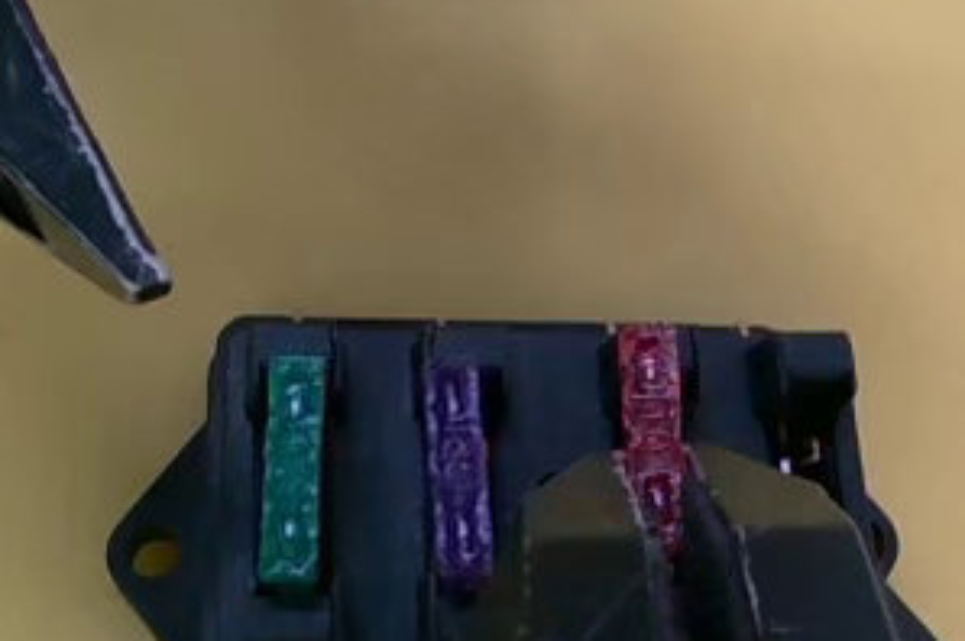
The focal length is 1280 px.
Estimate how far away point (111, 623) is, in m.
0.128
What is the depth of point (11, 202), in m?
0.090
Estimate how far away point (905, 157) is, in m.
0.165
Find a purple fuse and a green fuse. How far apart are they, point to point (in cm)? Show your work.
Purple fuse: pixel (461, 509), depth: about 11.3 cm
Green fuse: pixel (289, 532), depth: about 10.9 cm
Difference across the image: about 1.5 cm
Depth difference = 11.3 - 10.9 = 0.4 cm
Total distance = sqrt(difference across the image^2 + depth difference^2) = sqrt(1.5^2 + 0.4^2) = 1.6 cm
